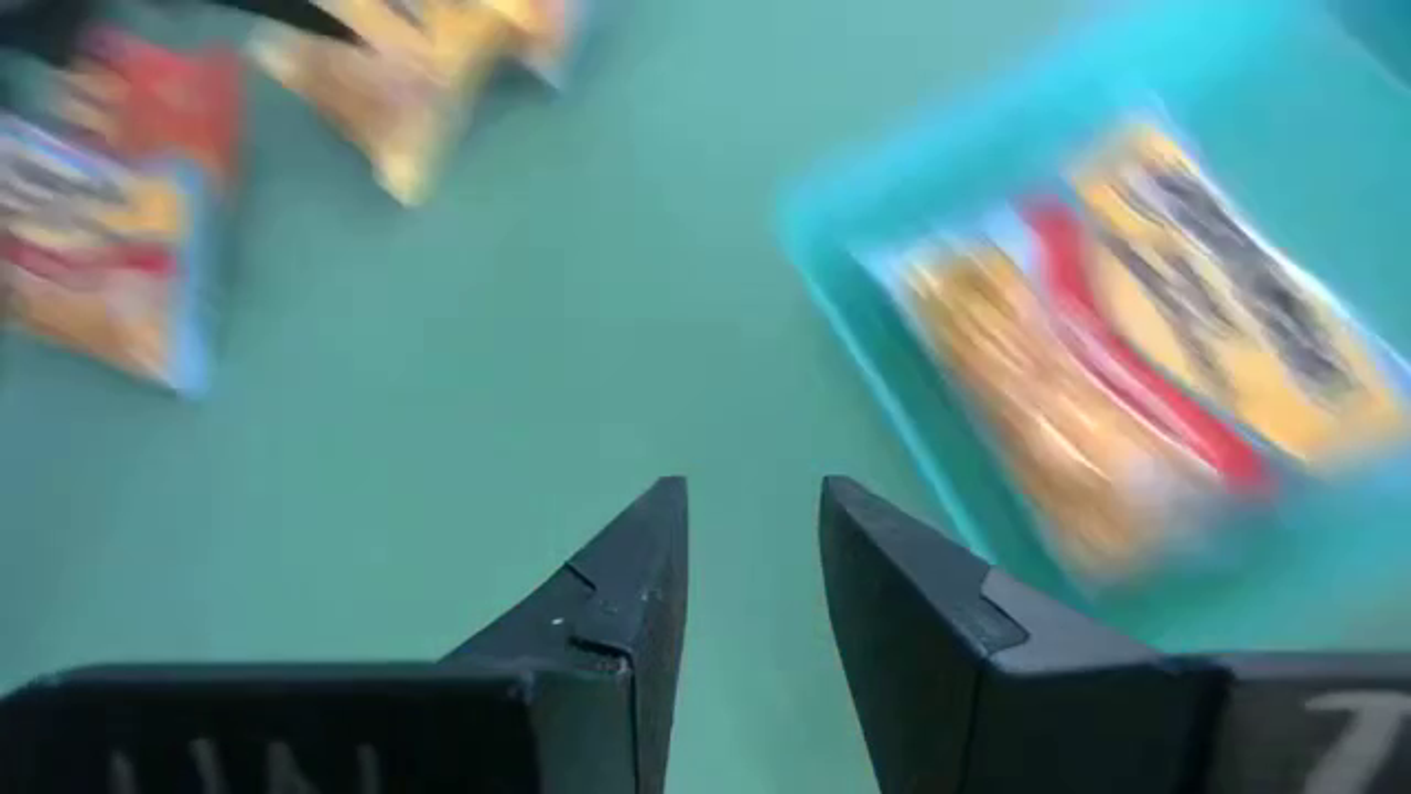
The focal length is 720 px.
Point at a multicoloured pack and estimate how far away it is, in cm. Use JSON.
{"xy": [1169, 371], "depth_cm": 22.8}
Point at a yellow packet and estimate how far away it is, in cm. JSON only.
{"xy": [1213, 305], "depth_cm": 22.6}
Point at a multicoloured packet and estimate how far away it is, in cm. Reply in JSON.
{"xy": [104, 219], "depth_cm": 38.5}
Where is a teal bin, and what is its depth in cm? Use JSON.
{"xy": [1271, 73], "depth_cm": 28.9}
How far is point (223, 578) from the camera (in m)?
0.340
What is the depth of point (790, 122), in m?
0.343
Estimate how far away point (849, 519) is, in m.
0.089
